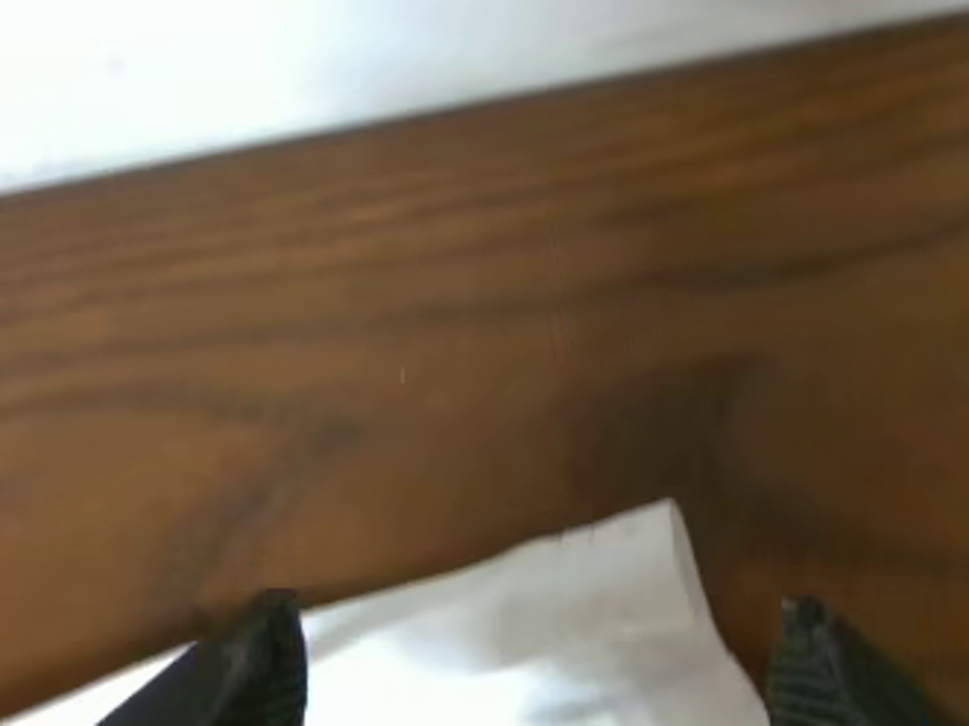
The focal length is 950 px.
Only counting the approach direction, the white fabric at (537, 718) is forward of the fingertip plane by 4.3 cm.
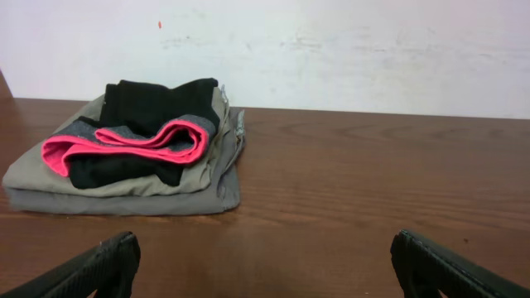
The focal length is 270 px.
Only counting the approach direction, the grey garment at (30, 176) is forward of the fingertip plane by 18.8 cm.
